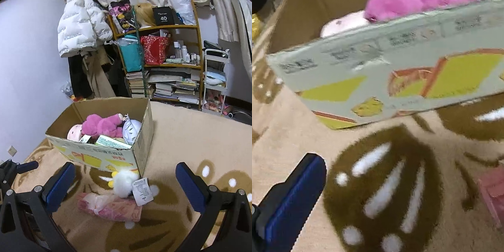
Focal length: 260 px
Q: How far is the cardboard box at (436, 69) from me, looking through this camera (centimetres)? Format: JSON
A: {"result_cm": 17.9}
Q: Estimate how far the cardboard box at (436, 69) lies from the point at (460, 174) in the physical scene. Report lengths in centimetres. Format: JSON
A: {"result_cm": 8.9}
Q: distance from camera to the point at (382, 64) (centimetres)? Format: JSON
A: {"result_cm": 17.2}
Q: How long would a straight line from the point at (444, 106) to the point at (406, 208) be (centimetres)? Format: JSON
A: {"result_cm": 9.9}
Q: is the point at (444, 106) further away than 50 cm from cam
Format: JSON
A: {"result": false}
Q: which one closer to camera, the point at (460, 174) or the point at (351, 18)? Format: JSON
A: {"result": "point at (460, 174)"}
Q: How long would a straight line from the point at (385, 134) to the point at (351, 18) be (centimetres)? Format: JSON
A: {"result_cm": 11.8}
